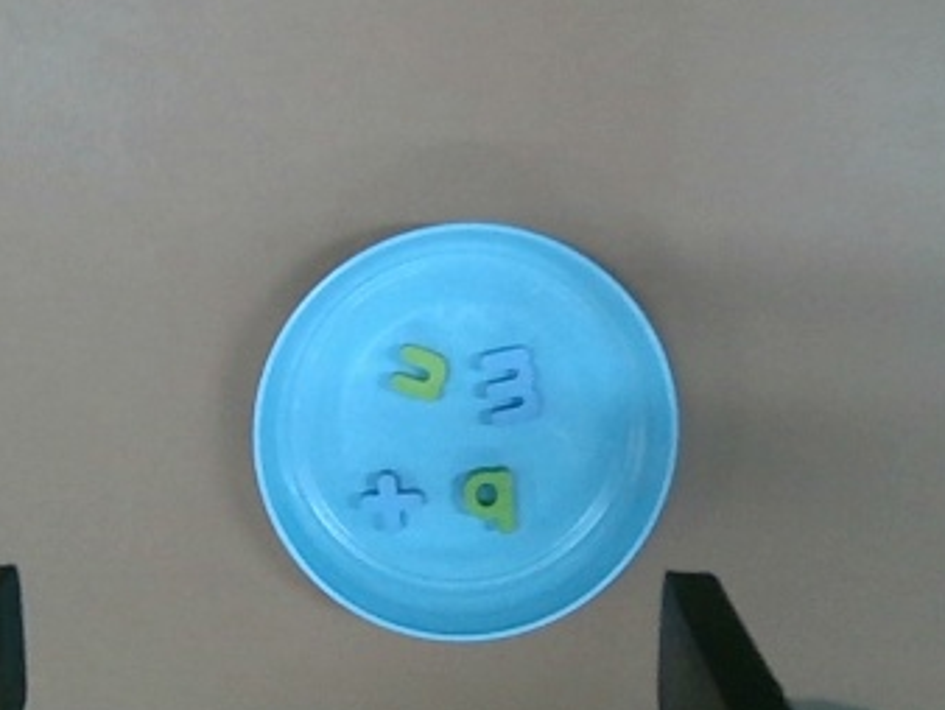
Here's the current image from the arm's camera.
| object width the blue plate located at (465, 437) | 19.9 centimetres |
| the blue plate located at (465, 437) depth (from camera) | 52.9 centimetres |
